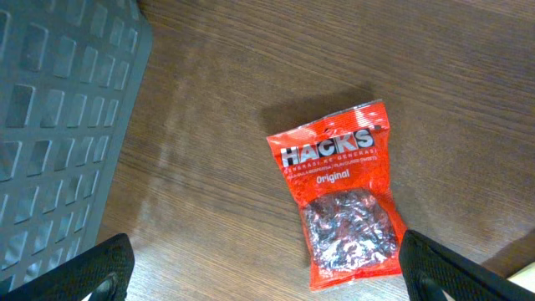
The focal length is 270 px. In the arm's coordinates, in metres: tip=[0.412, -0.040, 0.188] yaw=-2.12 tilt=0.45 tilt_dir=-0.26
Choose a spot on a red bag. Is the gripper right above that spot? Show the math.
Red bag: pixel (331, 151)
Where the gripper would land: (290, 181)
Gap right in the picture ≈ 0.038 m
Gap up in the picture ≈ 0.030 m
Picture right, in the arm's axes = (cos(yaw), sin(yaw)) = (cos(-2.12), sin(-2.12)) = (-0.522, -0.853)
Picture up, in the arm's axes = (-sin(yaw), cos(yaw)) = (0.853, -0.522)
Move = gap right * picture right + gap up * picture up = 0.038 * (-0.522, -0.853) + 0.030 * (0.853, -0.522) = (0.006, -0.048) m
Goal = tip + move = (0.412, -0.040) + (0.006, -0.048) = (0.418, -0.088) m
Length of the move = sqrt(0.006^2 + (-0.048)^2) = 0.048 m
Lined up (within 0.02 m)? 0.048 >= 0.02, so no
